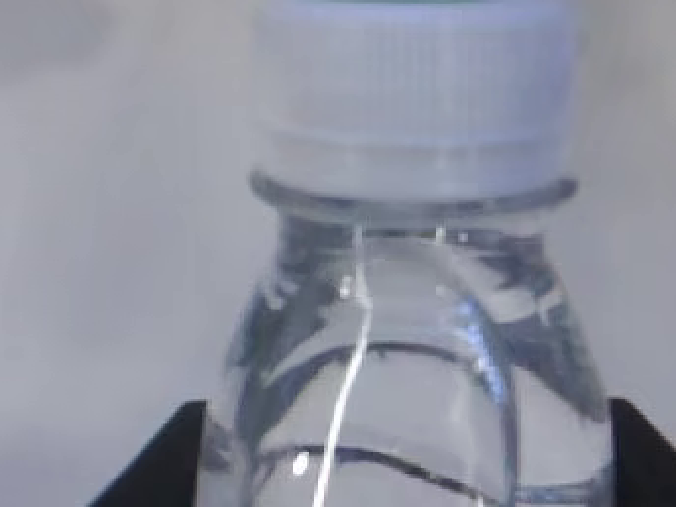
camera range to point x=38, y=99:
43.9 cm
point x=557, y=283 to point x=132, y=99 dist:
20.0 cm
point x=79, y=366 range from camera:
41.0 cm
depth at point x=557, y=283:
35.7 cm
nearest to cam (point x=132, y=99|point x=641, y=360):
point x=641, y=360
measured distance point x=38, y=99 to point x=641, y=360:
28.2 cm
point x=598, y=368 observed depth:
34.7 cm
